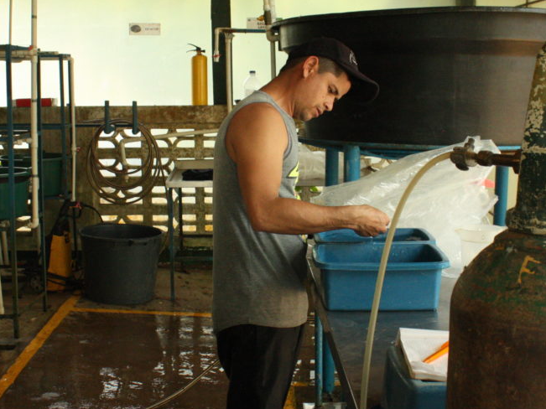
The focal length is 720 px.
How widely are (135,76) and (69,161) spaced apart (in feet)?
3.96

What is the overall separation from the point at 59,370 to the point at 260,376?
2.24 m

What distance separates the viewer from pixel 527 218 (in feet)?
3.20

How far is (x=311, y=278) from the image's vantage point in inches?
85.7

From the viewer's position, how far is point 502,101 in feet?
8.29

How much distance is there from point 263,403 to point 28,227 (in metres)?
4.31

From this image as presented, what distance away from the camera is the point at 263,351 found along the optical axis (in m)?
2.10

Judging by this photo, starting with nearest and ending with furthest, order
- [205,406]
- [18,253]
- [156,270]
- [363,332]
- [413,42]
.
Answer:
1. [363,332]
2. [413,42]
3. [205,406]
4. [156,270]
5. [18,253]

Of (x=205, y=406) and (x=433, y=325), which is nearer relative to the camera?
(x=433, y=325)

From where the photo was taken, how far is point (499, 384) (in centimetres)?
94

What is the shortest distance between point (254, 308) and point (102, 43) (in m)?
5.19

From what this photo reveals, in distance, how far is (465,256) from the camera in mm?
2437

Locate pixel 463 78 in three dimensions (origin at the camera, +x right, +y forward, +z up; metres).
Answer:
(0.65, 2.49, 0.43)

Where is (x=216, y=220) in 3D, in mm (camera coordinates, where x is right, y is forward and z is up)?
(-169, 2161, -49)

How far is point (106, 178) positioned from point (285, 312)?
4195mm

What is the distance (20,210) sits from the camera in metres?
4.88

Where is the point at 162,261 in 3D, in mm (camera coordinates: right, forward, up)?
(-991, 6412, -506)

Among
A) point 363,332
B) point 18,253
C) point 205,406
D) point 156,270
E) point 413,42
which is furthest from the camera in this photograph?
point 18,253

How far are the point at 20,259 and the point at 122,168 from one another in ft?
4.19

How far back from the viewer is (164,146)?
250 inches

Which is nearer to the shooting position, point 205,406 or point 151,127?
point 205,406

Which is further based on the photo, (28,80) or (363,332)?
(28,80)

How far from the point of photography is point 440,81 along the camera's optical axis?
2498 millimetres
